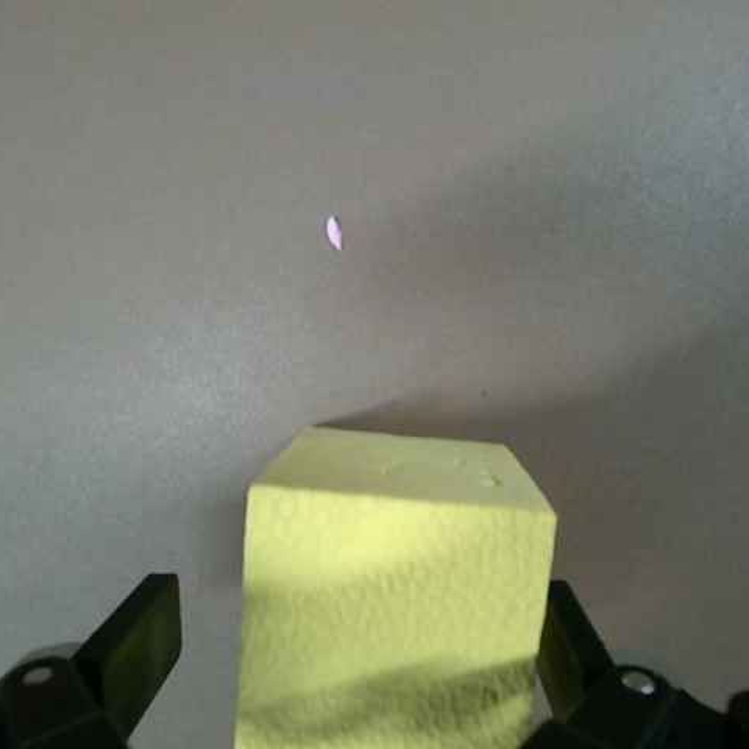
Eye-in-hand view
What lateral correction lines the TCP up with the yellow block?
right: 1.1cm

